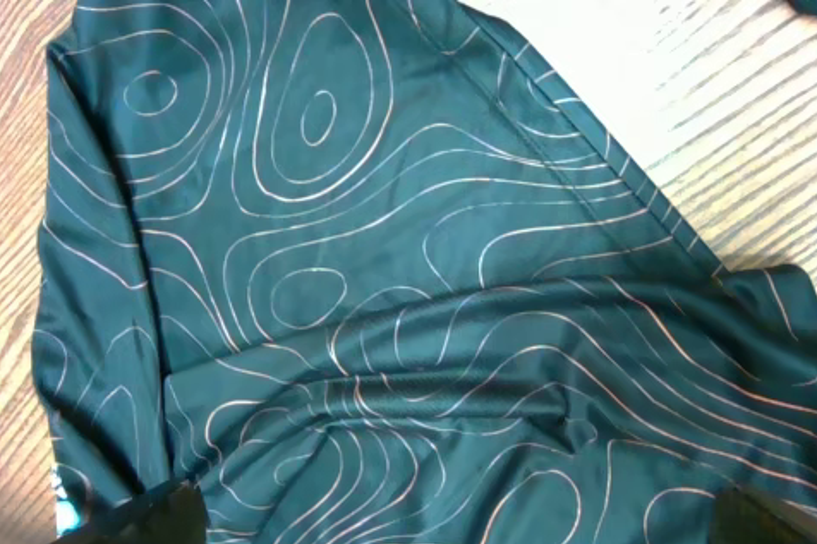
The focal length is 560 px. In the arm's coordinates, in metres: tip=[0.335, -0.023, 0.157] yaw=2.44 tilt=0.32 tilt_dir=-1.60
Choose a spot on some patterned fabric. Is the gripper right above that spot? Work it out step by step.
Patterned fabric: at (399, 325)
Spot straight below the gripper: (531, 320)
Offset right in the picture ≈ -0.063 m
Offset up in the picture ≈ -0.005 m
Picture right, in the arm's axes = (cos(yaw), sin(yaw)) = (cos(2.44), sin(2.44)) = (-0.764, 0.645)
Picture up, in the arm's axes = (-sin(yaw), cos(yaw)) = (-0.645, -0.764)
Move = offset right * picture right + offset up * picture up = -0.063 * (-0.764, 0.645) + (-0.005) * (-0.645, -0.764) = (0.051, -0.037) m
Target = tip + move = (0.335, -0.023) + (0.051, -0.037) = (0.386, -0.060) m
Distance to move = sqrt(0.051^2 + (-0.037)^2) = 0.063 m
Lined up (within 0.02 m)? 0.063 >= 0.02, so no
